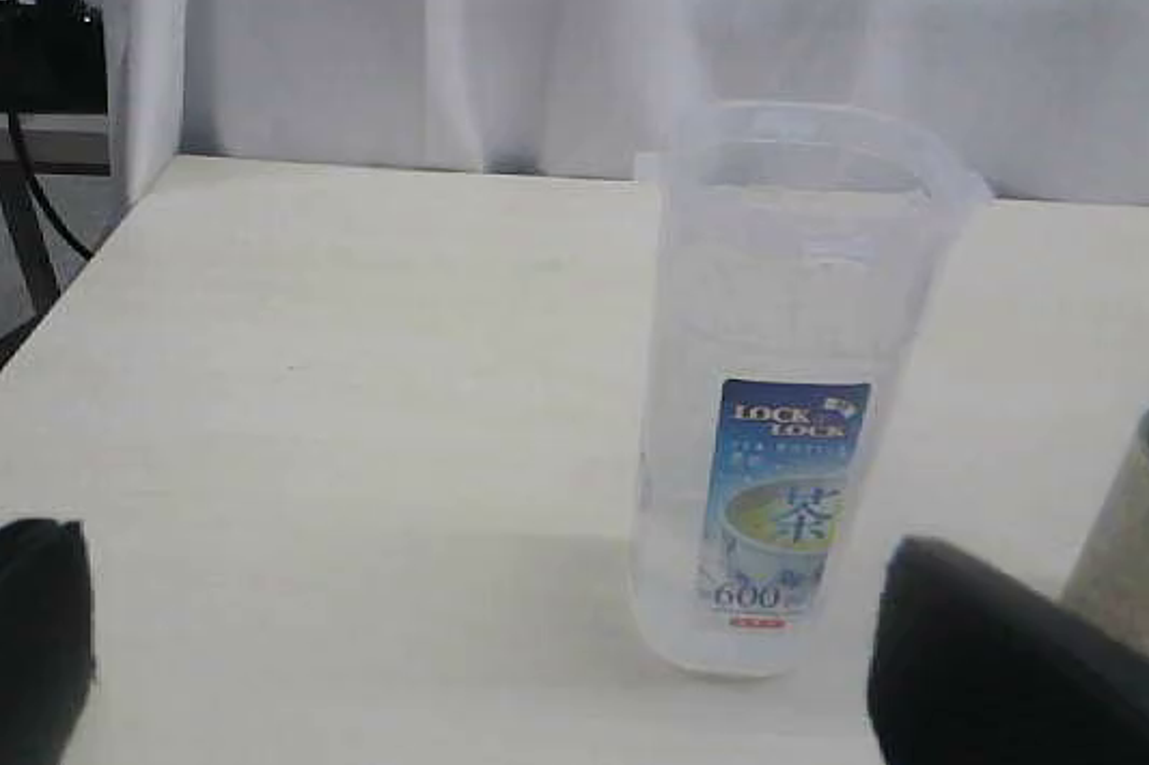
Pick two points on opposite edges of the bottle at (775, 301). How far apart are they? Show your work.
Actual span ≈ 17.6 cm
Edge pixels: (641, 629), (854, 110)
Apparent span = √((854 - 641)² + (629 - 110)²) = 561 px
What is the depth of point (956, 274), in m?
0.584
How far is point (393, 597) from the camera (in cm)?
36.9
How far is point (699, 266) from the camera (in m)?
0.271
